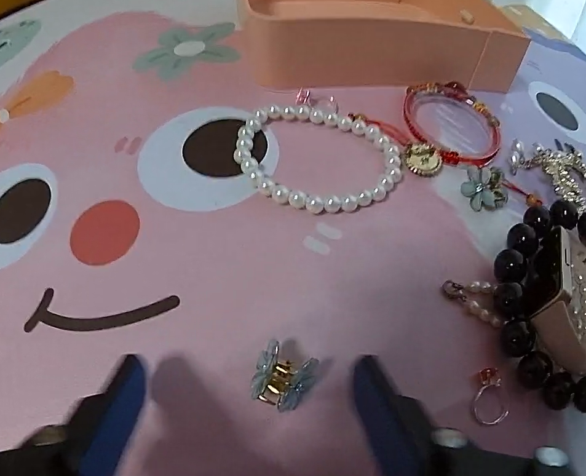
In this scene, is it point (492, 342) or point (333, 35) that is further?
point (333, 35)

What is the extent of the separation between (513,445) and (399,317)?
7.3 centimetres

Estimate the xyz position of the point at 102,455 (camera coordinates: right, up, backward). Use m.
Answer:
(-0.043, -0.050, -0.069)

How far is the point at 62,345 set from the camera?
4.91 inches

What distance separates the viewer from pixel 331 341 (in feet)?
0.438

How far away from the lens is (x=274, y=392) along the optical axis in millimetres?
115

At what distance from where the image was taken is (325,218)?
161mm

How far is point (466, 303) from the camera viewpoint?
0.469 ft

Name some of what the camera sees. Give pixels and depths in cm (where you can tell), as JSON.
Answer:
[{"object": "red cord bracelet", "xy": [450, 92]}, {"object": "thin ring", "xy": [490, 406]}, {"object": "small blue flower hair clip", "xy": [284, 382], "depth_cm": 11.6}, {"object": "pearl bracelet", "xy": [308, 115]}, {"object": "cartoon tablecloth", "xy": [136, 292], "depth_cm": 13.9}, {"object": "empty peach box", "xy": [370, 46], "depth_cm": 18.6}]

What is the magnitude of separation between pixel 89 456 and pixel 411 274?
0.130 metres

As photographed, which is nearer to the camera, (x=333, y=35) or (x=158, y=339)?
(x=158, y=339)

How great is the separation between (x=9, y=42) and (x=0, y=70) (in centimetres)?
6.2

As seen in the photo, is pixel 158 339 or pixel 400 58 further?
pixel 400 58

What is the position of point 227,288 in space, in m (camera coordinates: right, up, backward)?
(-0.025, -0.019, -0.142)

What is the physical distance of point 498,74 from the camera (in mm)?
210

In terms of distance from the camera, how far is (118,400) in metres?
0.083

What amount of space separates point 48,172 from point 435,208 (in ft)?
0.645

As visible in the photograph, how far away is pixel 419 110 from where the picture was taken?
20.3cm
